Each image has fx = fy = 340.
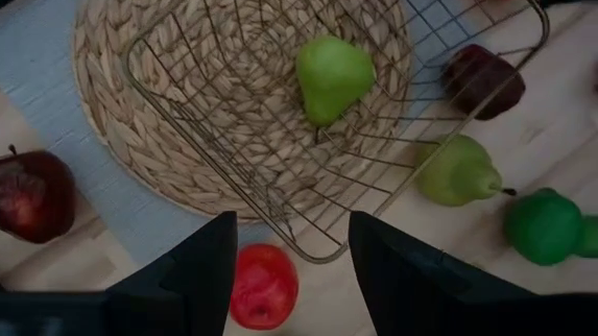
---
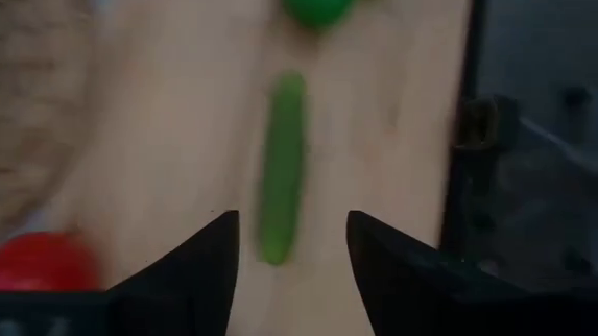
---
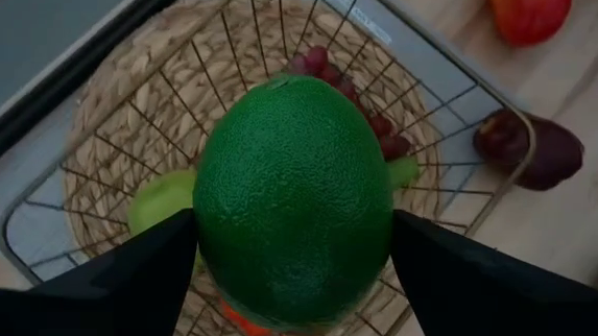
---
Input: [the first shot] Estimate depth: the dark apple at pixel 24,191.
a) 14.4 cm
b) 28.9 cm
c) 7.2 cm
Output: b
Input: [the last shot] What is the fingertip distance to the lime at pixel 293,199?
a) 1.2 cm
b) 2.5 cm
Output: b
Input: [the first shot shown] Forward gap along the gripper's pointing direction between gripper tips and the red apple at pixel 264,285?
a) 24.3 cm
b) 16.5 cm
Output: b
